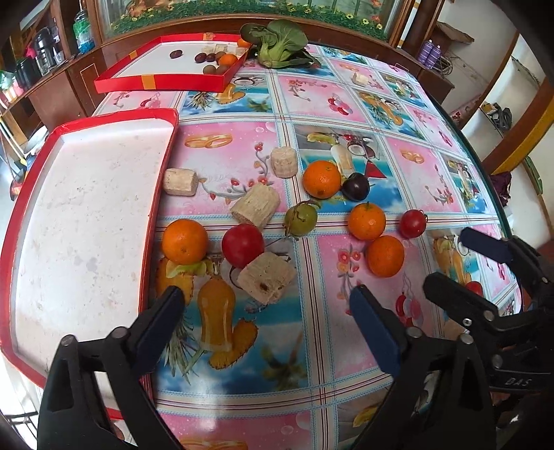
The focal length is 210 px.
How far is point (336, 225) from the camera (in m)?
0.190
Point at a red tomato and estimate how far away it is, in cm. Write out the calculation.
Location: (242, 244)
Opposite edges: (224, 257), (259, 230)
Span in the image = √((259 - 224)² + (257 - 230)²) = 44 px
Real span ≈ 3.2 cm
Distance from the camera = focal length · real span / span in the image = 210 · 3.2 / 44 = 15.3 cm
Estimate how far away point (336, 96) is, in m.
0.294
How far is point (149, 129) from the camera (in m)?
0.211
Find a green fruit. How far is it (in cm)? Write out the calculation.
Location: (301, 218)
Opposite edges: (297, 237), (303, 201)
Span in the image = √((303 - 297)² + (237 - 201)²) = 36 px
Real span ≈ 3.0 cm
Distance from the camera = focal length · real span / span in the image = 210 · 3.0 / 36 = 17.5 cm
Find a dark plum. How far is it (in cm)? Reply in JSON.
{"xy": [355, 186], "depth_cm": 18.8}
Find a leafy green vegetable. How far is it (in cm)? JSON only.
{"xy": [280, 45], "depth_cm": 27.3}
